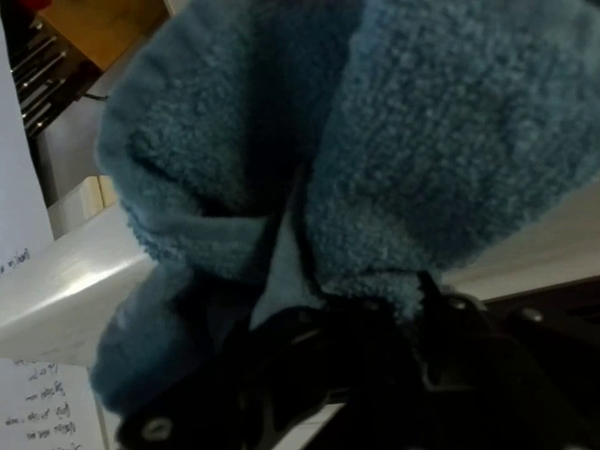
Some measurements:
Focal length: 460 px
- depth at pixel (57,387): 612 mm
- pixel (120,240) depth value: 227 mm
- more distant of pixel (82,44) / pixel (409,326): pixel (82,44)
